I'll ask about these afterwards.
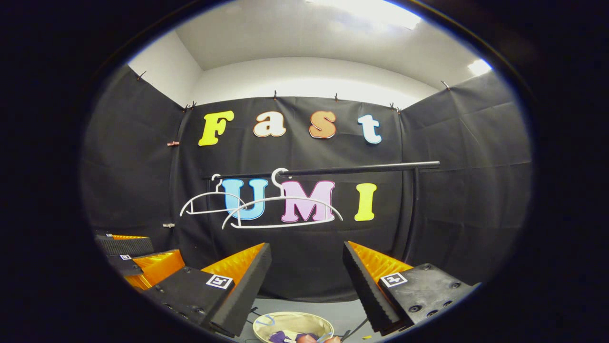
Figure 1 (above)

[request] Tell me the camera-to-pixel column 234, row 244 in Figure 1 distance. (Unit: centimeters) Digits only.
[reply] 87.2
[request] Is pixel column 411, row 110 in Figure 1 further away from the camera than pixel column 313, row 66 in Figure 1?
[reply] No.
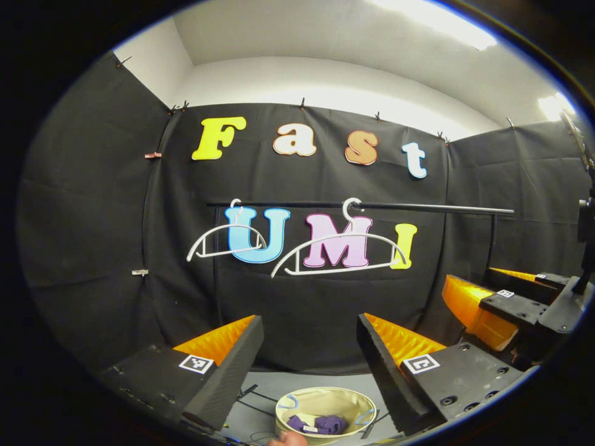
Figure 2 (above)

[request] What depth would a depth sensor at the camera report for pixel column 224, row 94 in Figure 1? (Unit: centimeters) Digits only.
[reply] 112.8
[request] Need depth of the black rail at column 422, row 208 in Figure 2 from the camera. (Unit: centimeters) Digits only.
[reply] 38.0
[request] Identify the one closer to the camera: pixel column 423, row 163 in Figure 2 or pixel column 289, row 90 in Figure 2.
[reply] pixel column 423, row 163 in Figure 2
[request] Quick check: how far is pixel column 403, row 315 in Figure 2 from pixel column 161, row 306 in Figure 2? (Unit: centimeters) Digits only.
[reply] 154.6
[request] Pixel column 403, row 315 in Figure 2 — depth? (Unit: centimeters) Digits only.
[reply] 101.2
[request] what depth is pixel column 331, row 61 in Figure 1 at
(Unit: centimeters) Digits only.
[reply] 142.2
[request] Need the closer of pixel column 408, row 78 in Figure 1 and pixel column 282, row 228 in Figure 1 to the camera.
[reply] pixel column 282, row 228 in Figure 1
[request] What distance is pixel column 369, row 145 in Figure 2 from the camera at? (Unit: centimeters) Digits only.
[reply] 103.4
